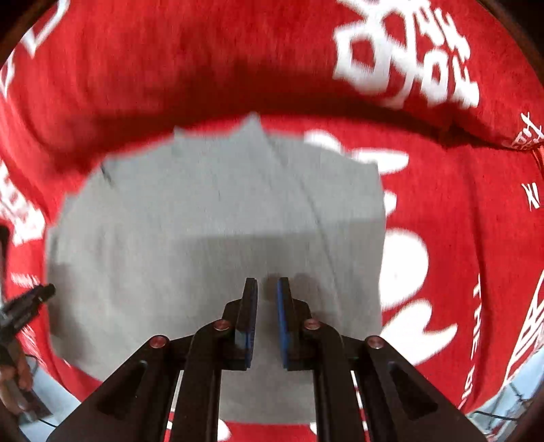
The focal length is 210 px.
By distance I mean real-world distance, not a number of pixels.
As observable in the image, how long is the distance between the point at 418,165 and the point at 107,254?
0.378 metres

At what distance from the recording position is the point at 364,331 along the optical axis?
0.497ft

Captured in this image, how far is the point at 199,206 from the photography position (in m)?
0.195

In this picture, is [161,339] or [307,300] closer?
[161,339]

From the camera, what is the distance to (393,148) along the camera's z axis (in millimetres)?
191

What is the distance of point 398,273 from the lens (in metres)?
0.170

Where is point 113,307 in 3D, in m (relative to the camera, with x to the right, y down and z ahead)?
(-0.175, 0.086, 0.180)

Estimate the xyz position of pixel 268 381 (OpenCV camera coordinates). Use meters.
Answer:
(0.001, 0.132, 0.149)

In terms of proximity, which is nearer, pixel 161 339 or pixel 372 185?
pixel 161 339

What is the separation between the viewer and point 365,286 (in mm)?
160

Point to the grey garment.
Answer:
(211,238)

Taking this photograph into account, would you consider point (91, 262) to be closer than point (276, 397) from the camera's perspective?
No

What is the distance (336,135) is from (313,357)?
20.9 centimetres

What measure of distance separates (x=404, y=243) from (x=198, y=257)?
19.7 cm

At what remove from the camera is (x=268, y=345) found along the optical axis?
156 millimetres

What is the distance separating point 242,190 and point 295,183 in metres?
0.050

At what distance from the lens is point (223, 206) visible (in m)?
0.191

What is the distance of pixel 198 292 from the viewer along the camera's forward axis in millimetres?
175
